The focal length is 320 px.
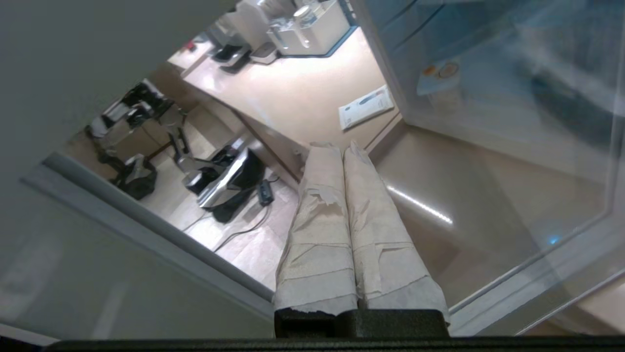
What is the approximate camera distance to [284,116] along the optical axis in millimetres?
974

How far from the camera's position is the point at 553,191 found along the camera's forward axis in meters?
0.40

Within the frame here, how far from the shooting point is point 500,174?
45.5 cm

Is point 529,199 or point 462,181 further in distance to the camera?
point 462,181

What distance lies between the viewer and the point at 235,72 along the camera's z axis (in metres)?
1.61

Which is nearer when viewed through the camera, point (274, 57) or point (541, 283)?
point (541, 283)

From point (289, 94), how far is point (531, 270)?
0.86 m

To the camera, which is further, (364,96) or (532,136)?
(364,96)

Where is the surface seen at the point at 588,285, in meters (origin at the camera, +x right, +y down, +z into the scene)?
(0.286, 0.111, 0.327)

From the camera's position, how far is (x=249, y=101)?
1232 millimetres

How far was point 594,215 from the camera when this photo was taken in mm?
360

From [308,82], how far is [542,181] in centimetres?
76.6

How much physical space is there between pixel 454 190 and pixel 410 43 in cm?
24.4

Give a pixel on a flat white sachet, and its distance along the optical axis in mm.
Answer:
(366, 107), 746 mm

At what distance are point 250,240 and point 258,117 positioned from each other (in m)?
1.21

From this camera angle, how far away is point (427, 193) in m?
0.51

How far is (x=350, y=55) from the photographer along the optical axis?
981 mm

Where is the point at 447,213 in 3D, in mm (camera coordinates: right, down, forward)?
(198, 52, 468)
